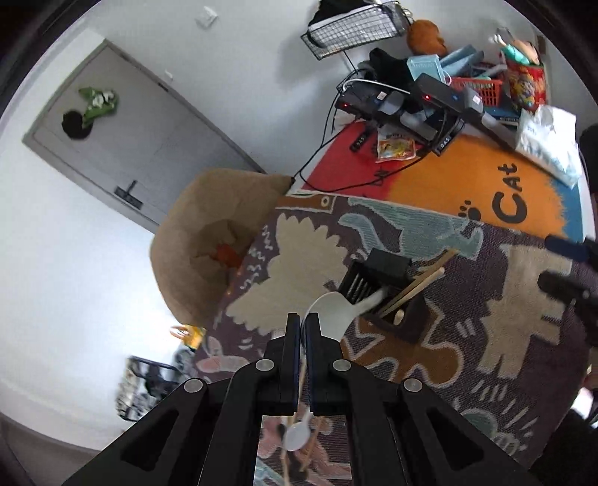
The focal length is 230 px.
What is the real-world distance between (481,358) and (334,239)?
0.31 m

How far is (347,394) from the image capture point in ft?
0.22

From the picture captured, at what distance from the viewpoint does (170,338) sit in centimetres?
163.0

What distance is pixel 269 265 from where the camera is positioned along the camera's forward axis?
47.3 centimetres

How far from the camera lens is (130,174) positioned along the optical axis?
1106 mm

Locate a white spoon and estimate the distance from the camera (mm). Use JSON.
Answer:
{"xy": [336, 310], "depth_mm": 153}

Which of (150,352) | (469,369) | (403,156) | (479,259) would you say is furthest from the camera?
(150,352)

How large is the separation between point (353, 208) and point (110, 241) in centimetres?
153.5

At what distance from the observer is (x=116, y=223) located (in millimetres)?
1133

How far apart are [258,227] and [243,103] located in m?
0.87

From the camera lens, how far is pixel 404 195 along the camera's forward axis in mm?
365

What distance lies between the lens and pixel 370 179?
0.42 metres

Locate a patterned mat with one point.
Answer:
(505,318)

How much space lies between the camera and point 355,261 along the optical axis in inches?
8.74

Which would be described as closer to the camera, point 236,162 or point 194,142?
point 194,142

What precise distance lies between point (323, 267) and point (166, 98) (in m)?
1.61

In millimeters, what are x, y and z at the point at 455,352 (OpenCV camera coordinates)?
(189, 113, 220)

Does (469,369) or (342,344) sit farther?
(342,344)

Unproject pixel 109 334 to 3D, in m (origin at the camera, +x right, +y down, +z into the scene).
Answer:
(-1.456, 0.563, 1.228)

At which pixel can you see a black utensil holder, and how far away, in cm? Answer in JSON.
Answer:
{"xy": [385, 295], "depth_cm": 20.3}
